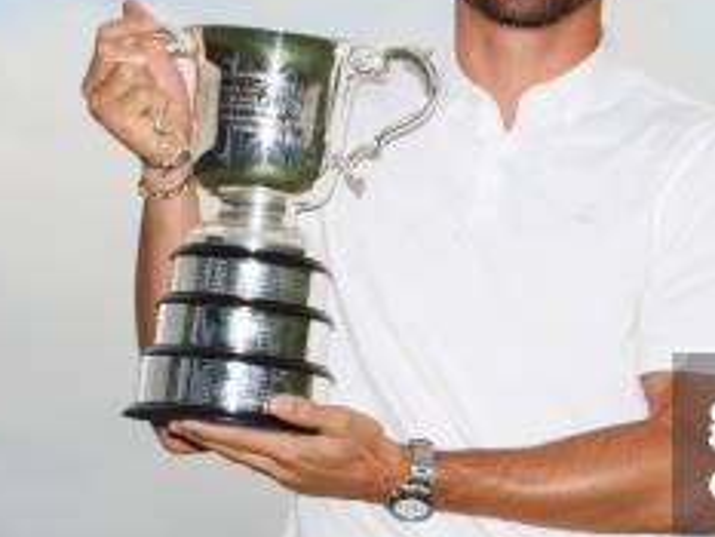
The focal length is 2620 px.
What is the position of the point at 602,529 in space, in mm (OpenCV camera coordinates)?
(556, 591, 5927)

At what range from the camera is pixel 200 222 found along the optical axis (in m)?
6.47

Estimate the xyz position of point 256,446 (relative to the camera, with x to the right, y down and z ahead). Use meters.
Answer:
(-0.23, 0.40, 5.90)

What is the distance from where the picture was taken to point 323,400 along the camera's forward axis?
242 inches

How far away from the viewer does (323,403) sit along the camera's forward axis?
5.85 metres

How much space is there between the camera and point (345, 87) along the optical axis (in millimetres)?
6436

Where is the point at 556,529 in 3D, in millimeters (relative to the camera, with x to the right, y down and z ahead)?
(458, 599, 6019)

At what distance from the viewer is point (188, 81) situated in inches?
252

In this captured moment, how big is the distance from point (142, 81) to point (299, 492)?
104 cm

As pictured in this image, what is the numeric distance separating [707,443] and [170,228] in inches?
60.9

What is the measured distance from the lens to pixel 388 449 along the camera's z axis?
5.76m

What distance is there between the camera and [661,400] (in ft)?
19.8

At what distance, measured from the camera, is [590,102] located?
6.42 meters

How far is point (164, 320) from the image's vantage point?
6232mm

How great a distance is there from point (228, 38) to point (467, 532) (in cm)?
132

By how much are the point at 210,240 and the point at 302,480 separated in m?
0.70

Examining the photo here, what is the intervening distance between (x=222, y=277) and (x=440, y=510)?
767 mm

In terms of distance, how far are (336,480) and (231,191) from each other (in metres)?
0.87
